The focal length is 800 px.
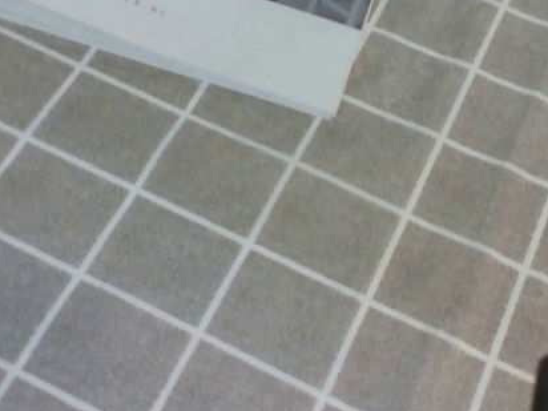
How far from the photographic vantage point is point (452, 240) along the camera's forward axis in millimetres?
309

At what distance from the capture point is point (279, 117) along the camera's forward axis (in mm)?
327

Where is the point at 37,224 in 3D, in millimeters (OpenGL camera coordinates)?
(-87, -7, -298)

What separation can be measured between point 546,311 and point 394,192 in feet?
0.233

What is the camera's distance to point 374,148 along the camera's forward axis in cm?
32.4

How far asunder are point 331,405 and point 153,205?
0.099m

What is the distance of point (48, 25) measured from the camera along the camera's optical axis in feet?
1.098

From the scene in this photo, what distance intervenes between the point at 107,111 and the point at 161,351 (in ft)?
0.332

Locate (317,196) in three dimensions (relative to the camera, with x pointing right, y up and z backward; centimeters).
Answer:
(1.7, 0.4, -31.2)

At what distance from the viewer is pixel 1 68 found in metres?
0.326

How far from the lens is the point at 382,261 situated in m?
0.302

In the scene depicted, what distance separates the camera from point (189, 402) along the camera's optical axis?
274mm

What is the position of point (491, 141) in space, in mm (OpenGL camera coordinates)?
(89, 26, -330)

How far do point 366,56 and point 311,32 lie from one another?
25 millimetres

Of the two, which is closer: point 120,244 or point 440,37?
point 120,244

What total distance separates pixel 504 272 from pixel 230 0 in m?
0.159

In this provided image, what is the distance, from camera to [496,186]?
0.321 metres

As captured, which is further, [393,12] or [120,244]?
[393,12]

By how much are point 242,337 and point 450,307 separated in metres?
0.077

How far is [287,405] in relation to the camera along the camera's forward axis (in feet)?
0.906
